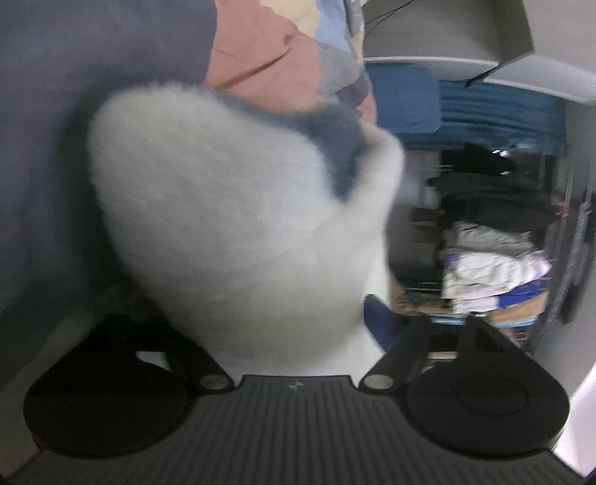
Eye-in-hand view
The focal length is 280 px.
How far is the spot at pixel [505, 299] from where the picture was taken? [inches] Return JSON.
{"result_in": 50.4}

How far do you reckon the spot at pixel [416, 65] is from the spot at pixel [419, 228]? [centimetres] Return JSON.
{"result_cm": 119.2}

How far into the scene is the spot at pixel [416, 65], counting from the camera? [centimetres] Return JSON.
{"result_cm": 115.6}

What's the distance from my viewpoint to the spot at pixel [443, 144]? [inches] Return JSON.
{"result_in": 74.7}

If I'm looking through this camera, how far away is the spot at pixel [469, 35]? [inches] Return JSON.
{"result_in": 36.4}

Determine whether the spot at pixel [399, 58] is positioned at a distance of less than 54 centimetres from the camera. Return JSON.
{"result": false}

